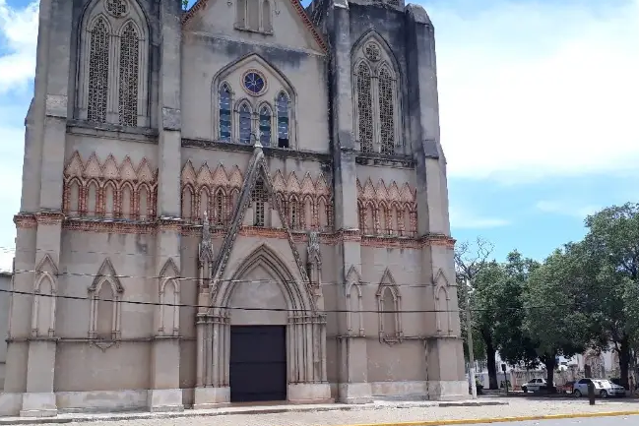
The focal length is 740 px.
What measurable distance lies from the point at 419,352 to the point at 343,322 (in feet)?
13.3

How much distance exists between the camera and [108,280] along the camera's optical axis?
27752 millimetres

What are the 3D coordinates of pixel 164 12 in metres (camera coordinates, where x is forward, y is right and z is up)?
(30.39, -6.34, 8.24)

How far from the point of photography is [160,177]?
2878 centimetres

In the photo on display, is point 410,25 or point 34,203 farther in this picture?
point 410,25

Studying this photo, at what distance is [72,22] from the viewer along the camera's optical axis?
2954 centimetres

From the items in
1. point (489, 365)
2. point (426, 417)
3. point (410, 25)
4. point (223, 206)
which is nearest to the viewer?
point (426, 417)

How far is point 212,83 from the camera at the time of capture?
31556mm

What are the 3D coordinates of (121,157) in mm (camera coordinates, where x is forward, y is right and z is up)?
(29135, -7776, 2167)

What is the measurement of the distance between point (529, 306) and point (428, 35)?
665 inches

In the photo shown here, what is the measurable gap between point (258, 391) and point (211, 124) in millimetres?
11140

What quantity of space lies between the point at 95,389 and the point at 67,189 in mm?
7464

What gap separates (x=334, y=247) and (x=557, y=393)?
25.9m

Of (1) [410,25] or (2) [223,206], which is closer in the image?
(2) [223,206]

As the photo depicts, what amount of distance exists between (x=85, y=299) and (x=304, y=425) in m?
9.99

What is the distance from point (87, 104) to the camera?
2942 centimetres

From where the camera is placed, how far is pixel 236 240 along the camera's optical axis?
29499mm

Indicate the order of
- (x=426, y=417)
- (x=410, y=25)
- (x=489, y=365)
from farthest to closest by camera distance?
1. (x=489, y=365)
2. (x=410, y=25)
3. (x=426, y=417)

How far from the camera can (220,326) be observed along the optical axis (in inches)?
1129

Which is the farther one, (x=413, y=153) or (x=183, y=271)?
(x=413, y=153)

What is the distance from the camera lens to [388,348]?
3175 centimetres

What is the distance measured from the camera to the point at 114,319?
27548mm

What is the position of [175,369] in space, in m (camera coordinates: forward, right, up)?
(27.26, -5.27, -5.73)
